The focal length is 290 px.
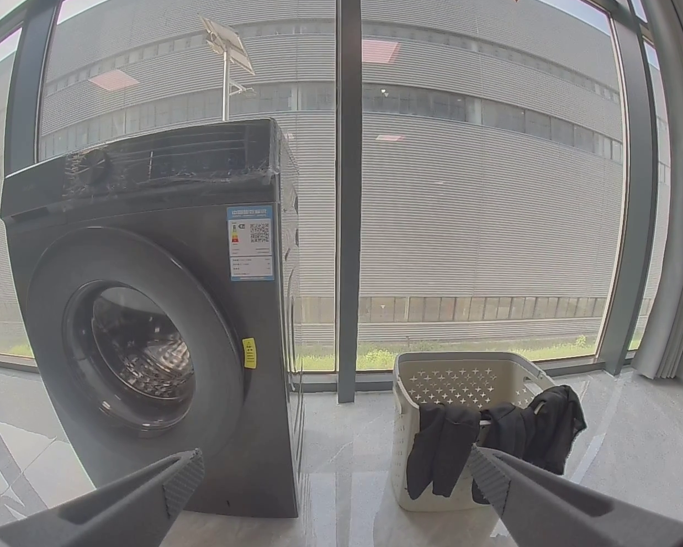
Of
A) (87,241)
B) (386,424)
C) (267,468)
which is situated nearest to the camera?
(87,241)

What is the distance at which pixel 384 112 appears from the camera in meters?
0.988

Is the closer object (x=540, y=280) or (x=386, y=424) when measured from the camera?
(x=386, y=424)

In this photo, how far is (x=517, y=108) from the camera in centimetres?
100.9

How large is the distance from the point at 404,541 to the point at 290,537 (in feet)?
0.883

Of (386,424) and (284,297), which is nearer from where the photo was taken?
(284,297)

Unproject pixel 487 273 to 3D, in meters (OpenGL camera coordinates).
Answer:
(0.614, 0.009, -1.142)

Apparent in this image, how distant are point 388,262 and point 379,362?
0.429 metres

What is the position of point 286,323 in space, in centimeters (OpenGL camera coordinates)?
(-9.5, -8.6, -48.9)

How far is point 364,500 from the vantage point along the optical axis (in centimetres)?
60.9

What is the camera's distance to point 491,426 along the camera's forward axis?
1.548 ft

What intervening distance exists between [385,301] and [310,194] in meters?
0.502

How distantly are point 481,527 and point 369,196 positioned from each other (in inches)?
42.72

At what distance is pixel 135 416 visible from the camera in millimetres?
463

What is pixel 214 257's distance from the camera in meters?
0.406

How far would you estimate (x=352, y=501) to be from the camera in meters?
0.602

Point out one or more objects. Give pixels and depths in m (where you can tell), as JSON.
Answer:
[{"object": "dark grey washing machine", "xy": [164, 316]}, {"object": "white laundry basket", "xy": [451, 380], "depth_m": 0.739}]

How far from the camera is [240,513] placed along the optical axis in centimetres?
51.5
